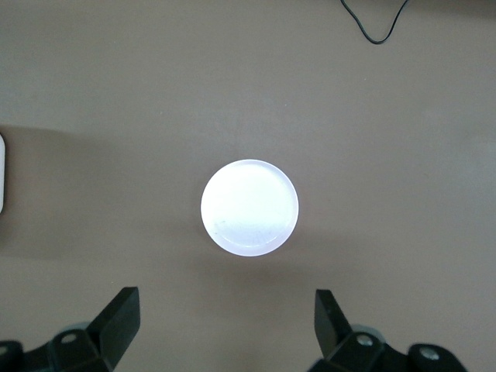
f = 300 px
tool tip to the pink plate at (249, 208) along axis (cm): 41
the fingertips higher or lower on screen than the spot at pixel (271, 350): higher
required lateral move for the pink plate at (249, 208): right
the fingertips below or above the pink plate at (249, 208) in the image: below
